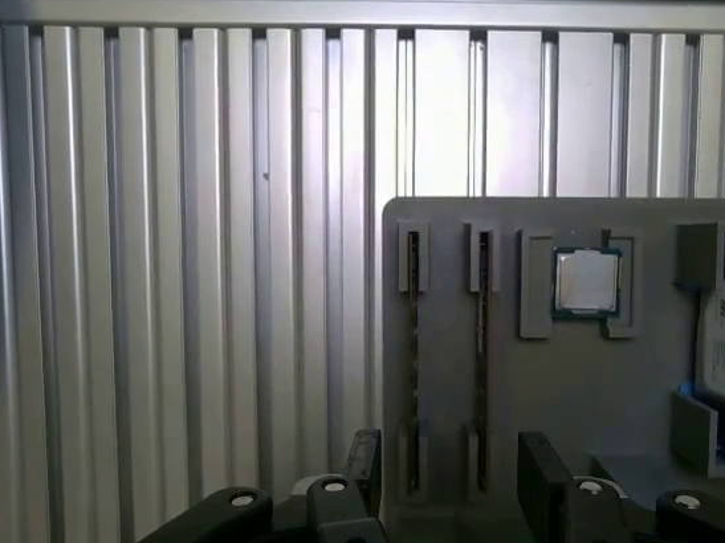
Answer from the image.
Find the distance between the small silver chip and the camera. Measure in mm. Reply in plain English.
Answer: The small silver chip has a depth from the camera of 273 millimeters.
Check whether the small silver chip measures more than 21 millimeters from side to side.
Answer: yes
